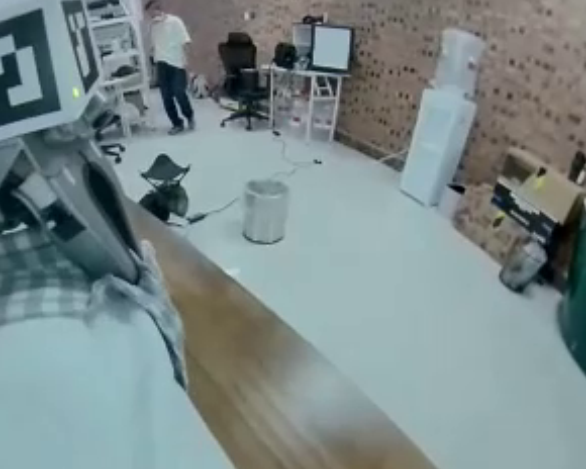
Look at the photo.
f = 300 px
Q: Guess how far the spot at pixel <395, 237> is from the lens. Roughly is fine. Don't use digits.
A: two hundred fourteen centimetres
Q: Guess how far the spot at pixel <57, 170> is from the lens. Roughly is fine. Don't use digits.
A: sixteen centimetres
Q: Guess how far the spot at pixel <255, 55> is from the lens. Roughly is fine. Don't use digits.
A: three hundred seventy-six centimetres
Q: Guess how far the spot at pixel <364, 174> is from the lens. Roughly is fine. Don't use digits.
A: two hundred ninety-two centimetres
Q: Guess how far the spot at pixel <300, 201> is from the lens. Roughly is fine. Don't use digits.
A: two hundred thirty-five centimetres
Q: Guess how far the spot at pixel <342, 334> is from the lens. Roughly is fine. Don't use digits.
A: one hundred thirty-seven centimetres
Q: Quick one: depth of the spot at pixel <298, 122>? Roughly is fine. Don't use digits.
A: three hundred fifty-three centimetres
